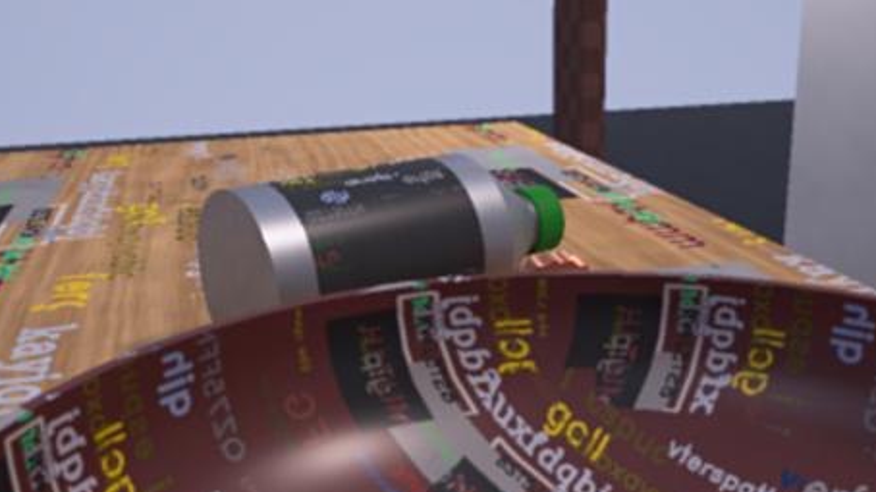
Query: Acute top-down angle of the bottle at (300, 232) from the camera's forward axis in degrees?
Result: 55 deg
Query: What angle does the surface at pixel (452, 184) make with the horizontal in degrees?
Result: 36 deg
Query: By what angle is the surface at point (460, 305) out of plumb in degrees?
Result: 3 deg
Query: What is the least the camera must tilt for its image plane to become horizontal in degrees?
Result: 75 deg
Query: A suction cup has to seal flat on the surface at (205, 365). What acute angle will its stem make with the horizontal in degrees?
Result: 4 deg
